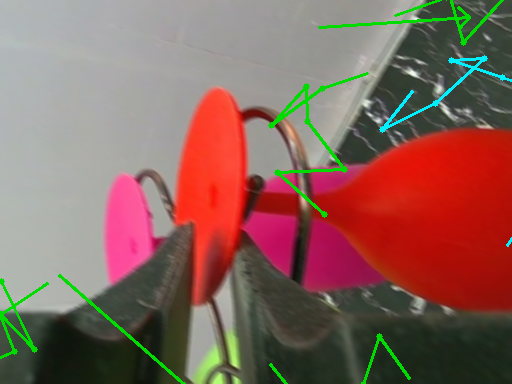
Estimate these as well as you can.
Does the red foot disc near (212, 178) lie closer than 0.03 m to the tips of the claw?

Yep

